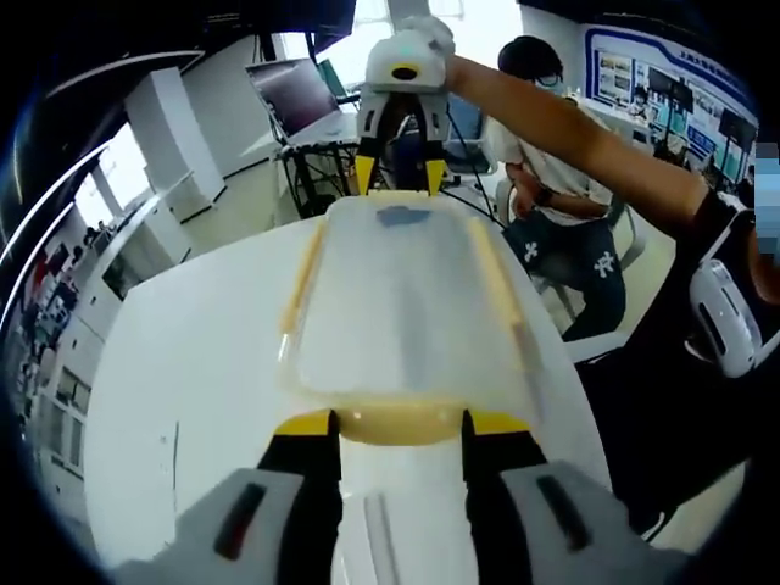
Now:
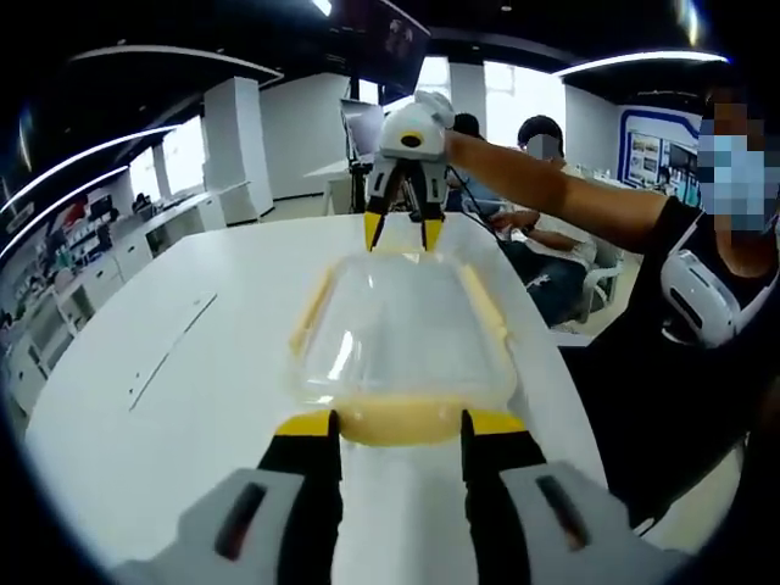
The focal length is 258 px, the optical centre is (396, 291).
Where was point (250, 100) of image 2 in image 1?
[174, 89]
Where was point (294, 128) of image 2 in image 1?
[227, 100]
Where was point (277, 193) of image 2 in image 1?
[225, 170]
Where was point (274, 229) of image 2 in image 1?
[211, 270]
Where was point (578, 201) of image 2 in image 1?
moved
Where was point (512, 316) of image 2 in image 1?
[556, 424]
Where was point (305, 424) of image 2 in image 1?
on the gripper
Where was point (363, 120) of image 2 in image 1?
[287, 84]
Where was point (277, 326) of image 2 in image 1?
hidden
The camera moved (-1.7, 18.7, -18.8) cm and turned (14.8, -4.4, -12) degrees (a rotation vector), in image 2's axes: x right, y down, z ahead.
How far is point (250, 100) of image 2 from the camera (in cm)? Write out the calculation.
Same point in image 1: (174, 89)
Lens distortion: too large to triangulate
Depth by eye: about 278.2 cm
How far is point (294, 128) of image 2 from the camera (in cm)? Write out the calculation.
Same point in image 1: (227, 100)
Lens distortion: too large to triangulate
Depth by eye: about 367.1 cm
